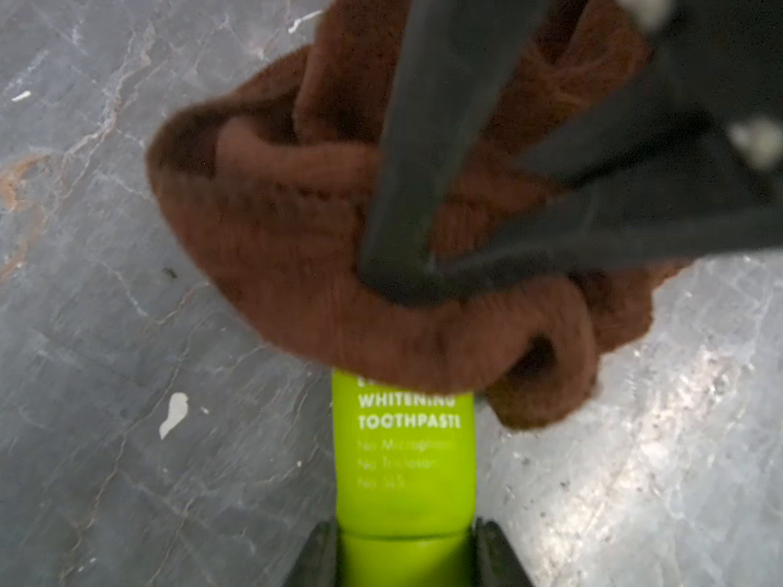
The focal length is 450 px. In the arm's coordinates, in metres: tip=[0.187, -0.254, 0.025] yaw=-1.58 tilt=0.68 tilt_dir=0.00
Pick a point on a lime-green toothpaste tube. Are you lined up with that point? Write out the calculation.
Lime-green toothpaste tube: at (402, 458)
Spot straight below the gripper: (405, 541)
Gap right in the image ~ 0.000 m
Gap up in the image ~ 0.018 m
Image right, in the arm's axes = (cos(yaw), sin(yaw)) = (cos(-1.58), sin(-1.58)) = (-0.009, -1.000)
Image up, in the arm's axes = (-sin(yaw), cos(yaw)) = (1.000, -0.009)
Move = gap right * image right + gap up * image up = 0.000 * (-0.009, -1.000) + 0.018 * (1.000, -0.009) = (0.018, 0.000) m
New position = tip + move = (0.187, -0.254) + (0.018, 0.000) = (0.205, -0.254) m
Distance to move = sqrt(0.018**2 + 0.000**2) = 0.018 m
Lined up (within 0.02 m)? 0.018 < 0.02, so yes
